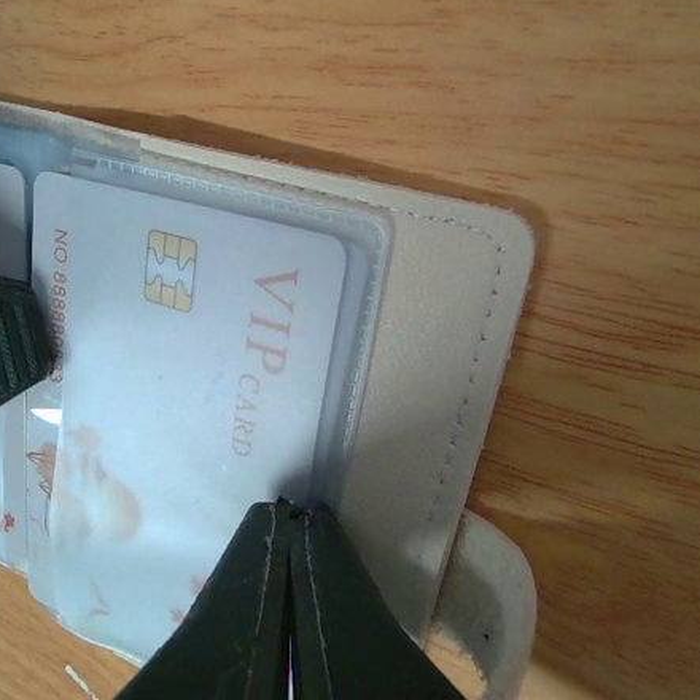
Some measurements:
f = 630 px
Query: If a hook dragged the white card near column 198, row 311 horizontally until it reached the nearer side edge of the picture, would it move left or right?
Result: left
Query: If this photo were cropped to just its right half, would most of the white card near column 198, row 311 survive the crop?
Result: no
